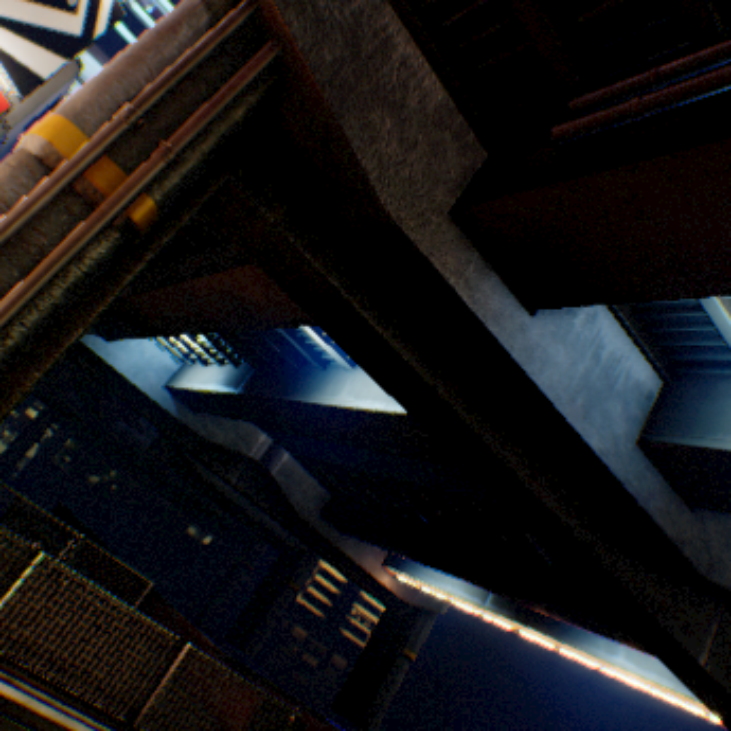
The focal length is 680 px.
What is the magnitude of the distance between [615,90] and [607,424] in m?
5.68

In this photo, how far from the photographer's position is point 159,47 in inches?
298

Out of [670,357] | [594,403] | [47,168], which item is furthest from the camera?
[670,357]

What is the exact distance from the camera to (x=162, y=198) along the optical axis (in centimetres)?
766

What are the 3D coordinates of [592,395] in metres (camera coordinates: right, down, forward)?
(3.71, 0.44, 10.98)

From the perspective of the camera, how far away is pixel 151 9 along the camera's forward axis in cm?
4618

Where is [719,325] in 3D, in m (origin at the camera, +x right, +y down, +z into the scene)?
(5.35, -0.64, 9.99)

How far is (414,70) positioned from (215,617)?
71.1 meters

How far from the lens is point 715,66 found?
21.5 ft

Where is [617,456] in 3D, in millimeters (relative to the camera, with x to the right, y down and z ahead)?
(4236, 1477, 11342)

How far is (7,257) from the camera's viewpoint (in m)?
6.93

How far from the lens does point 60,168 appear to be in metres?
6.88

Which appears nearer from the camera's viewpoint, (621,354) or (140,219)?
(140,219)

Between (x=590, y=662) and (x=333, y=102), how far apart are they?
91.4ft

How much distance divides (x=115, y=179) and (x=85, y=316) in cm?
172

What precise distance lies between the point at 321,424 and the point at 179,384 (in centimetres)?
1166

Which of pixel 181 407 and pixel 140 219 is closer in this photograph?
pixel 140 219

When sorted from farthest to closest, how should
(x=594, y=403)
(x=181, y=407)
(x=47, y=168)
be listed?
(x=181, y=407) → (x=594, y=403) → (x=47, y=168)

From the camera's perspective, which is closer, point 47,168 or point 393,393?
point 47,168

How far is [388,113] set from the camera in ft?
28.5

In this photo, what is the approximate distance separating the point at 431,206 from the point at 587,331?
12.0 feet

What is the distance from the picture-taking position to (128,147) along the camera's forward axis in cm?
741

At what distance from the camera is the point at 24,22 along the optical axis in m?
18.0
